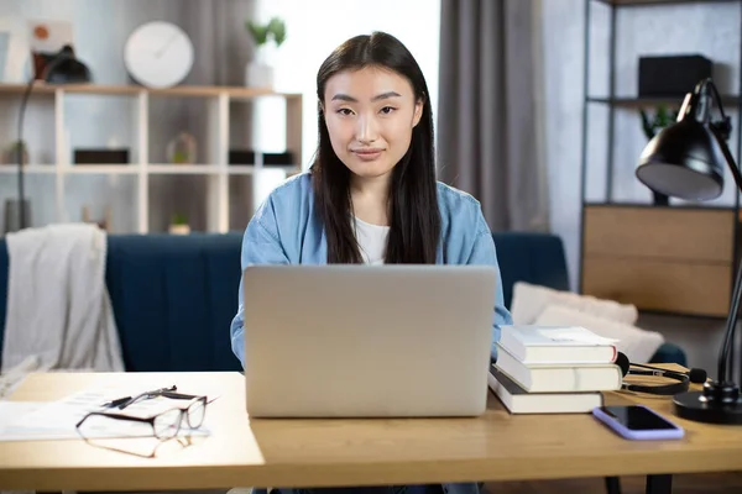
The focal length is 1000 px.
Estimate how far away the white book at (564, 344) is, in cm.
146.7
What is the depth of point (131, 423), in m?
1.41
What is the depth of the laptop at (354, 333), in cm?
135.1
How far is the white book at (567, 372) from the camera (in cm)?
147.1
